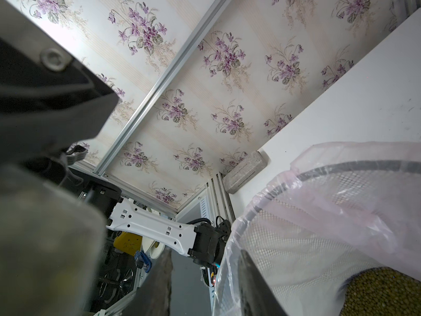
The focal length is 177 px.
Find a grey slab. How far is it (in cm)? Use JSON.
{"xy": [244, 171], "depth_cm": 59.7}
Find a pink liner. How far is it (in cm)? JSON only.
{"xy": [359, 205], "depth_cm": 17.1}
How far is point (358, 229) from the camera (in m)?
0.19
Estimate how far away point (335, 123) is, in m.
0.47
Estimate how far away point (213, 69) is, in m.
0.53
